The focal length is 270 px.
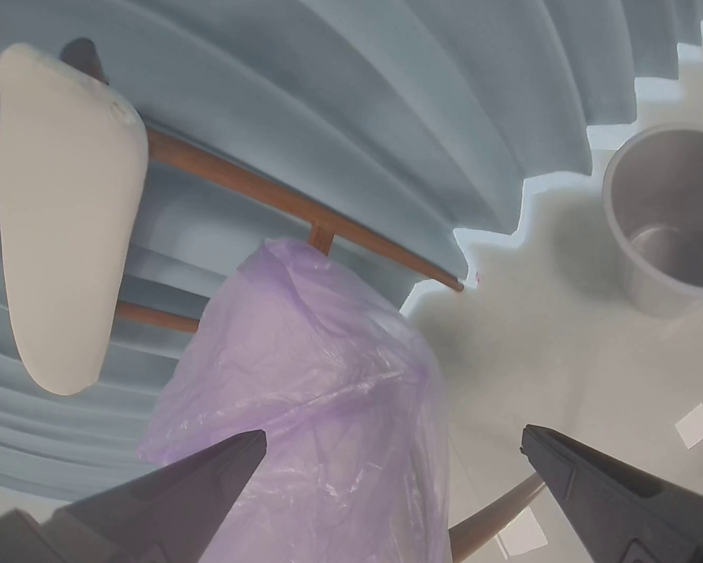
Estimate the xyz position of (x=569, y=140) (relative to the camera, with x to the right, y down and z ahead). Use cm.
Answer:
(34.7, -24.0, 33.4)

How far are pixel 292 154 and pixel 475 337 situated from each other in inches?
19.26

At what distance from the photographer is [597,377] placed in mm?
335

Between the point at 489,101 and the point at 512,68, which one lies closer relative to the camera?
the point at 512,68

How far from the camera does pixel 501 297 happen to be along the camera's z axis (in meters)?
0.526

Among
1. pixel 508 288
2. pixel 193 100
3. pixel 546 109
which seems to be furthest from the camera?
pixel 508 288

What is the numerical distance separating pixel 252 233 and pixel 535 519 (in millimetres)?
704

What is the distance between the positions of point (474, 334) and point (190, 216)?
22.47 inches

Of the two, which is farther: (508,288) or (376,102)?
(508,288)

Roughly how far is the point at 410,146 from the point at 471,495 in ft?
2.064

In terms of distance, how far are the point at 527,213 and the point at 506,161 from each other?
169mm

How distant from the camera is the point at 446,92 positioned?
30.8 cm

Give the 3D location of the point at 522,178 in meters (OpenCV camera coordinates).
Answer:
(0.339, -0.214, 0.470)

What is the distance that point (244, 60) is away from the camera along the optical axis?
0.256m

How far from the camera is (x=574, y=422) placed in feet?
1.108

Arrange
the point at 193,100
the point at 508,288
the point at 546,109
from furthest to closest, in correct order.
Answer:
the point at 508,288 → the point at 546,109 → the point at 193,100

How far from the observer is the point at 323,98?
0.982 ft

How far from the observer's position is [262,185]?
260 mm

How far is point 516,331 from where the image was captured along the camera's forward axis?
0.478 m

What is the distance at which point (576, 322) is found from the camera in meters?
0.393

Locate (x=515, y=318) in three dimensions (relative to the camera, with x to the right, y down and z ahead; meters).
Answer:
(0.329, 0.073, 0.488)

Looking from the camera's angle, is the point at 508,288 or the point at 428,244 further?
the point at 508,288

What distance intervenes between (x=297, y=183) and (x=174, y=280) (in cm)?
28.5
